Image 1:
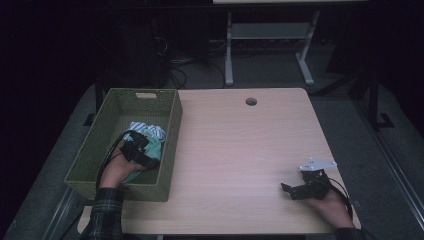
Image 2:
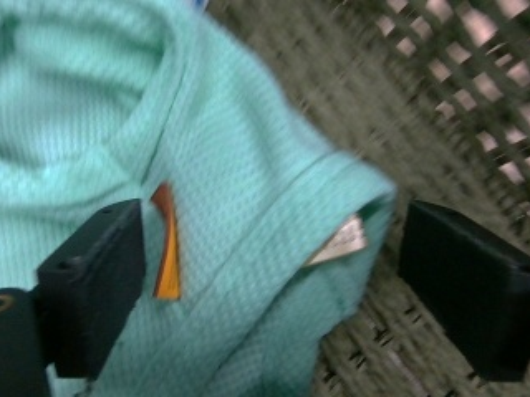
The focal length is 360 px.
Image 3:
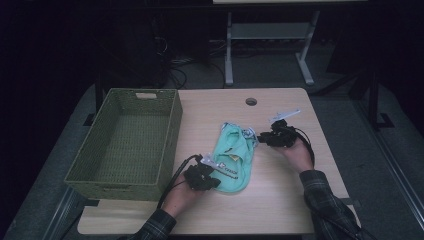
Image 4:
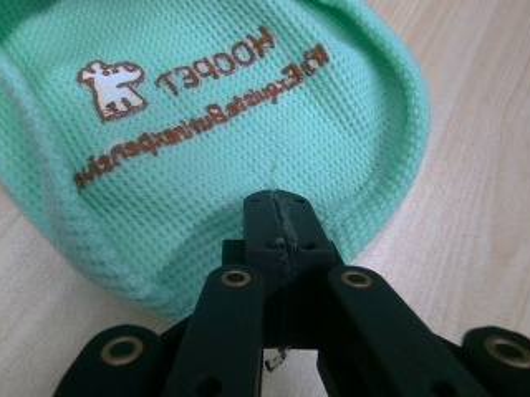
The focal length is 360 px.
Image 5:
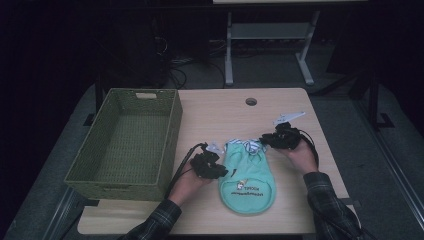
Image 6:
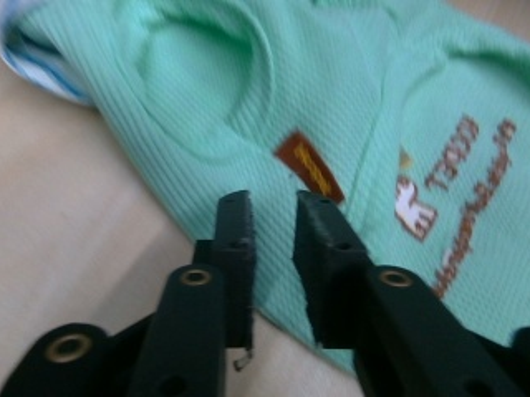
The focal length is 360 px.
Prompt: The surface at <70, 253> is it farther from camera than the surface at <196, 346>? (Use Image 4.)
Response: yes

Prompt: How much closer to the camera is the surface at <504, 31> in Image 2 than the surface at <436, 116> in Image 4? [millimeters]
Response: 58 mm

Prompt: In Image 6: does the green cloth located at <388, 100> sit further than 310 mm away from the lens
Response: no

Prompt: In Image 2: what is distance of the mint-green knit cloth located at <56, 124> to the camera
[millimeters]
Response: 110 mm

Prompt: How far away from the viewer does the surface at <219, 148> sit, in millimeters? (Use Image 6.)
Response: 118 mm

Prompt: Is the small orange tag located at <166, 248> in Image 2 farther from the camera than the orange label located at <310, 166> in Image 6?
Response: no

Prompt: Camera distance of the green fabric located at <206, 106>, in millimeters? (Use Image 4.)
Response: 101 mm

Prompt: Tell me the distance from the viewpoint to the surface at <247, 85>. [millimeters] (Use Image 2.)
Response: 102 mm

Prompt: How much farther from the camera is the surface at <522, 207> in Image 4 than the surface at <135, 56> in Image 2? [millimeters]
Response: 32 mm

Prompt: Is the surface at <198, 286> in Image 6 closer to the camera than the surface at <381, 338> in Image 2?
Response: yes

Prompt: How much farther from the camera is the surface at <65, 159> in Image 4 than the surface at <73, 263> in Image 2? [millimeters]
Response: 24 mm

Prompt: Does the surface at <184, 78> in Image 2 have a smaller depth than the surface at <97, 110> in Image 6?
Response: yes

